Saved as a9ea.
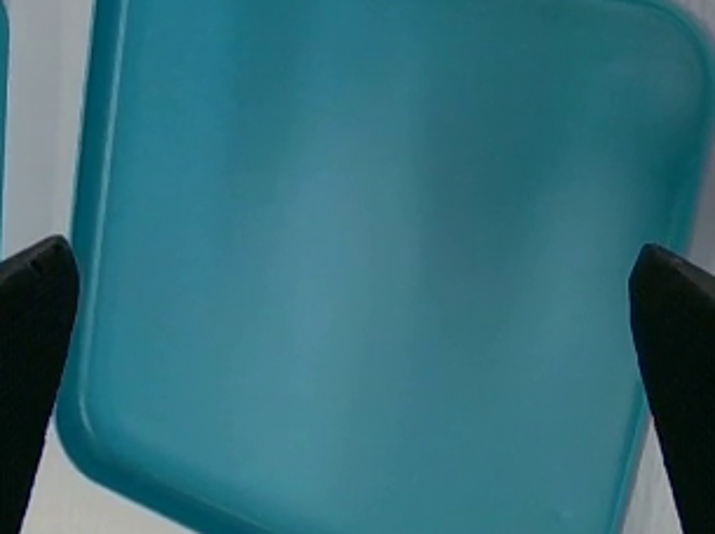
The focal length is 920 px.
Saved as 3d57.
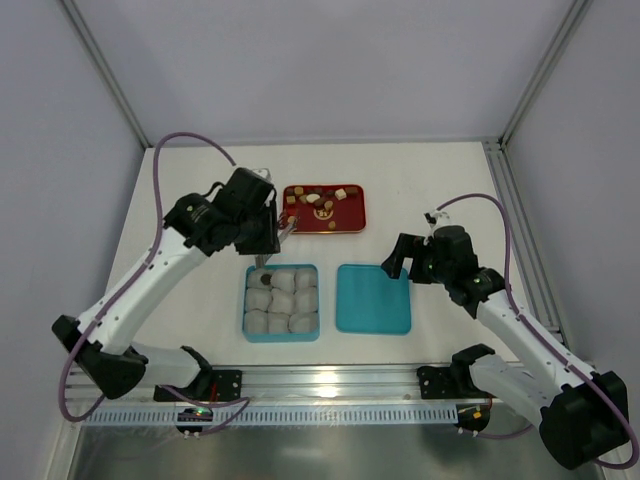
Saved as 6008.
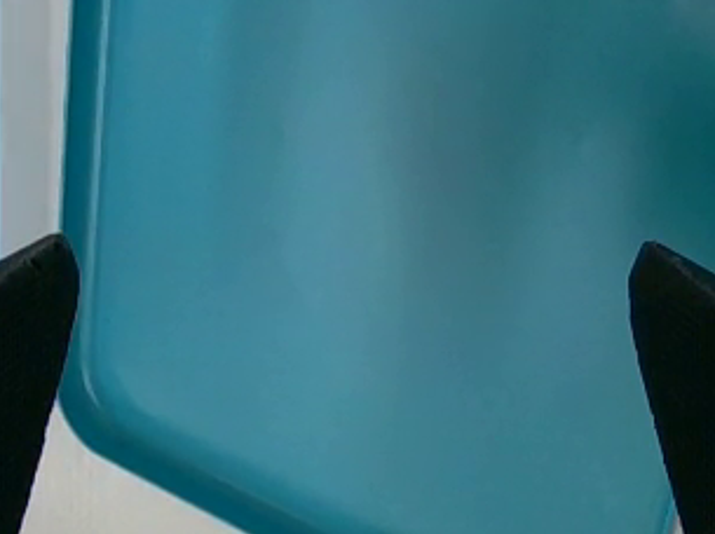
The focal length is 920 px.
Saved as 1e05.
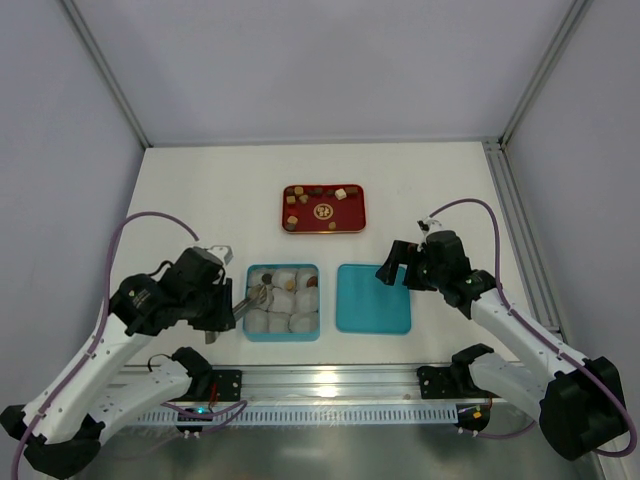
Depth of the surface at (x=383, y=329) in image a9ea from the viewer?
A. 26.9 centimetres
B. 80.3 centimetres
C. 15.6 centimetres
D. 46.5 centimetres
A.
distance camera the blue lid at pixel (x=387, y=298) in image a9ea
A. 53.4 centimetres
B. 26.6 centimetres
B.
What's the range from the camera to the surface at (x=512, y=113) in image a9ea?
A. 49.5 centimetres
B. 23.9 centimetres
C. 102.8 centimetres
B.
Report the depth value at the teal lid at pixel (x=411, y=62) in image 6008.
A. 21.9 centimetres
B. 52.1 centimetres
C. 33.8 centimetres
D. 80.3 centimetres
A.
